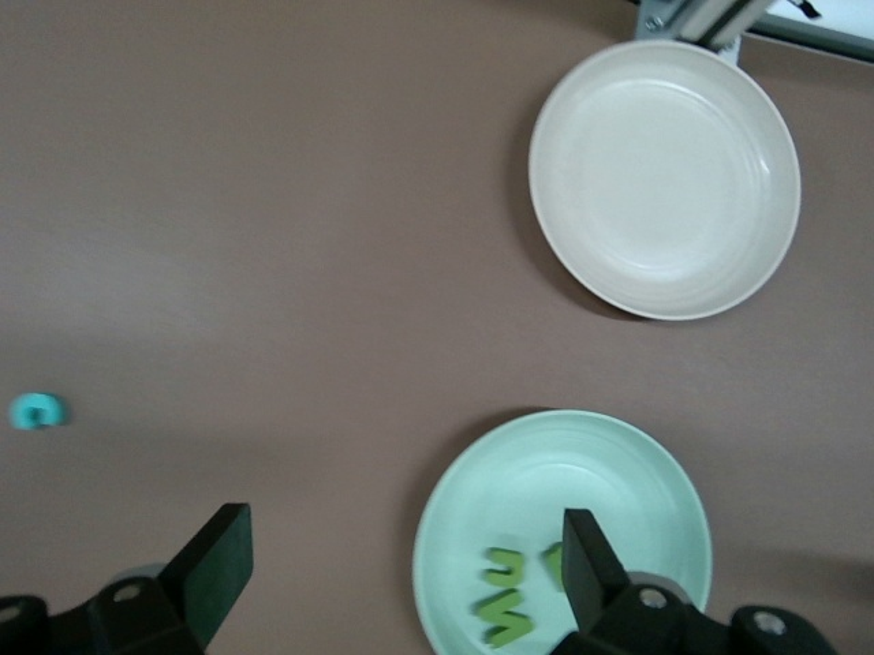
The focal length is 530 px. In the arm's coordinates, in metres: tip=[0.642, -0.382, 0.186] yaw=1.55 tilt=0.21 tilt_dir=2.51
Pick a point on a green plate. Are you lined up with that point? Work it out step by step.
Green plate: at (493, 515)
Spot straight below the gripper: (392, 450)
Offset right in the picture: about 0.067 m
Offset up in the picture: about -0.044 m
Picture right, in the arm's axes = (cos(yaw), sin(yaw)) = (cos(1.55), sin(1.55)) = (0.021, 1.000)
Picture up, in the arm's axes = (-sin(yaw), cos(yaw)) = (-1.000, 0.021)
Move = offset right * picture right + offset up * picture up = 0.067 * (0.021, 1.000) + (-0.044) * (-1.000, 0.021) = (0.045, 0.066) m
New position = tip + move = (0.642, -0.382) + (0.045, 0.066) = (0.687, -0.316) m
Length of the move = sqrt(0.045^2 + 0.066^2) = 0.080 m
Lined up (within 0.02 m)? 0.080 >= 0.02, so no
